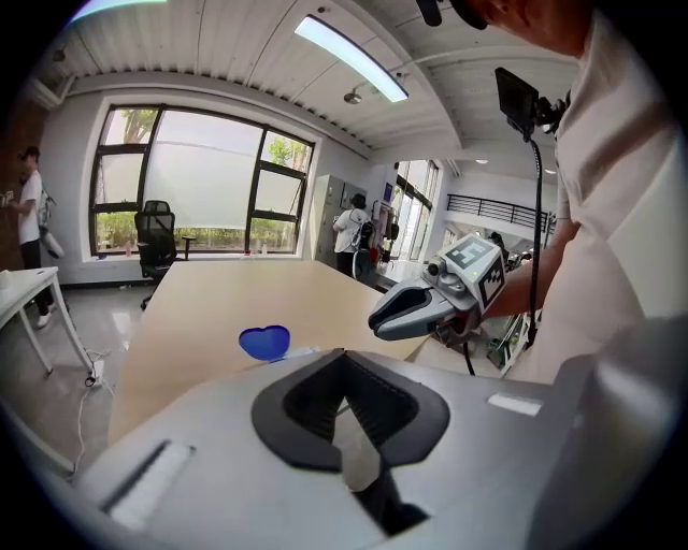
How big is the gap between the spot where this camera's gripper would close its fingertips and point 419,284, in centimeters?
17.0

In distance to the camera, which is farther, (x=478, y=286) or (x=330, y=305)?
(x=330, y=305)

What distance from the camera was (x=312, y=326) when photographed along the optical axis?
510 mm

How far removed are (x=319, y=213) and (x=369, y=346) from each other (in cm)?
254.8

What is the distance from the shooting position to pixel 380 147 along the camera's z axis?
3.032 meters

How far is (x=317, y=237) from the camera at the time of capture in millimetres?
2702

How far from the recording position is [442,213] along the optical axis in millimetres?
5654

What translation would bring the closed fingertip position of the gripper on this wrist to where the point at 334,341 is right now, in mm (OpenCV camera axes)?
(-35, 155, 350)

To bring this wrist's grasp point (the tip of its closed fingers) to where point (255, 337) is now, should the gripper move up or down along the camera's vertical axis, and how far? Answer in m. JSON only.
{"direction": "down", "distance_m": 0.095}

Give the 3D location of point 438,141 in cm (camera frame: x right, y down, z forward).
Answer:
(163.0, -225.9, 210.9)

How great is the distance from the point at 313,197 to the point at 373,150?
6.245 feet

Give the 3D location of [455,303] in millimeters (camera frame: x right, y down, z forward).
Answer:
(142, 41, 180)

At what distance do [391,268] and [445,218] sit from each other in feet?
12.030

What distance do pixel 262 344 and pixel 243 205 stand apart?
2.930 meters

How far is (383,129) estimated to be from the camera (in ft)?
7.642

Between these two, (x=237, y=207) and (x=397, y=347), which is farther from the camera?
(x=237, y=207)

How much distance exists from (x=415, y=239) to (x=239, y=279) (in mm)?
6181

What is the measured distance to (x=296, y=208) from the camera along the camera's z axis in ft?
10.034

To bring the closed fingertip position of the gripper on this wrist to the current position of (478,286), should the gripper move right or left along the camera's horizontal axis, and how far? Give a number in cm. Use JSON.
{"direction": "right", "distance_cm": 15.6}

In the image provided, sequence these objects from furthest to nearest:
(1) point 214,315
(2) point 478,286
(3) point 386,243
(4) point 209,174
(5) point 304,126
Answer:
(3) point 386,243, (5) point 304,126, (4) point 209,174, (1) point 214,315, (2) point 478,286

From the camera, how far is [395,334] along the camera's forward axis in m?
0.193

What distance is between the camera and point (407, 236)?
5605 mm

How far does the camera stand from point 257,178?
2.365 meters

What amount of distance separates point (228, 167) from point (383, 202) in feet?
11.395

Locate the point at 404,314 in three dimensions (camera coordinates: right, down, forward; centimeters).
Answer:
(7.9, 5.6, 19.9)

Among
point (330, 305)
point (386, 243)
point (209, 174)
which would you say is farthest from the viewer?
point (386, 243)

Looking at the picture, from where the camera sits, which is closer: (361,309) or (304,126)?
(361,309)
